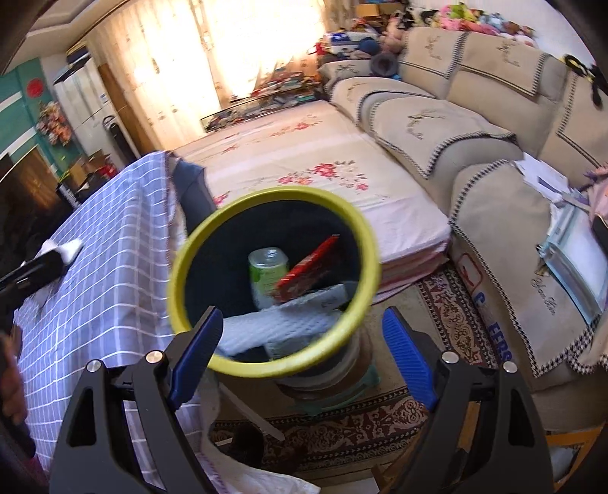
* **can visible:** Yes
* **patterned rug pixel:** (448, 319)
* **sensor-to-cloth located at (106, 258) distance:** 22.8 cm
